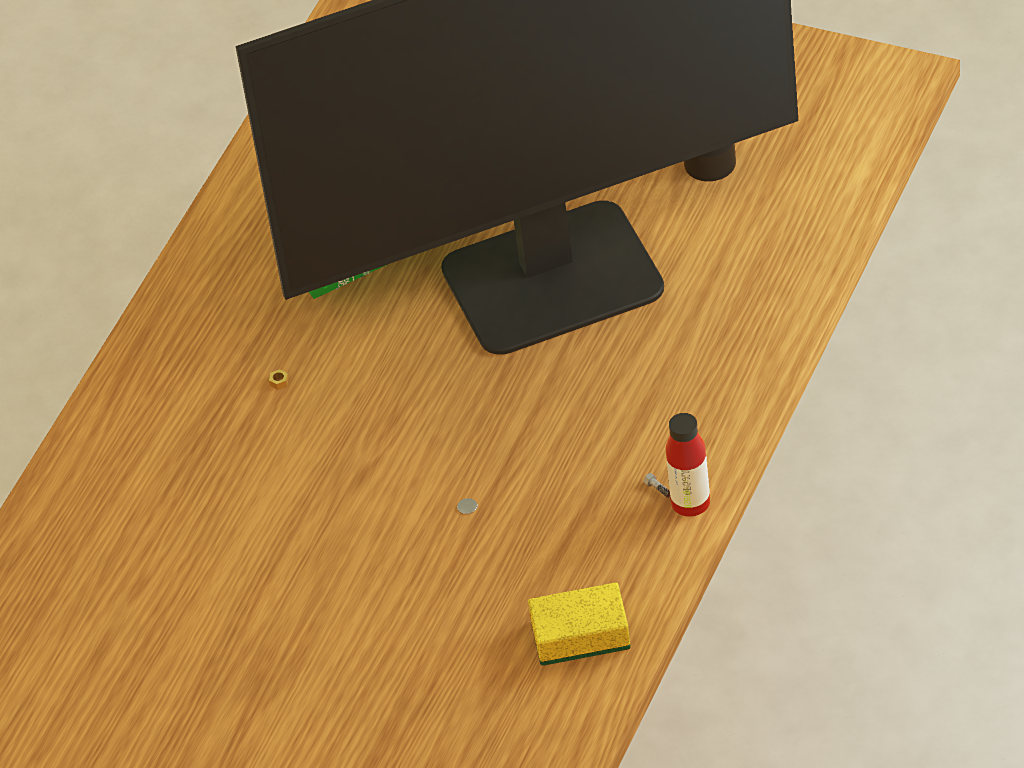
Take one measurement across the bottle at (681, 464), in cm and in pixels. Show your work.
Real size ~ 4.1 cm
Endpoints: (667, 466), (706, 462)
Apparent size = sqrt((706 - 667)**2 + (466 - 462)**2) = 39 px
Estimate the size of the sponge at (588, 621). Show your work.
Real size ~ 9.8 cm
Endpoints: (533, 632), (625, 615)
Apparent size = sqrt((625 - 533)**2 + (632 - 615)**2) = 94 px
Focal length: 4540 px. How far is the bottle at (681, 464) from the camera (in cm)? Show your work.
Distance = focal length * real size / apparent size = 4540 * 4.1 / 39 = 477.3 cm
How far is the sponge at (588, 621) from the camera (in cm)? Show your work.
Distance = focal length * real size / apparent size = 4540 * 9.8 / 94 = 473.3 cm
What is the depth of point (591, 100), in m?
4.941
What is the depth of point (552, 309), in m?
5.077
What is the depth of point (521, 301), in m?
5.090
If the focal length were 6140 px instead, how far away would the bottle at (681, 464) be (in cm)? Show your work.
Distance = focal length * real size / apparent size = 6140 * 4.1 / 39 = 645.5 cm
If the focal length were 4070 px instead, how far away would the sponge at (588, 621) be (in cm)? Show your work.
Distance = focal length * real size / apparent size = 4070 * 9.8 / 94 = 424.3 cm
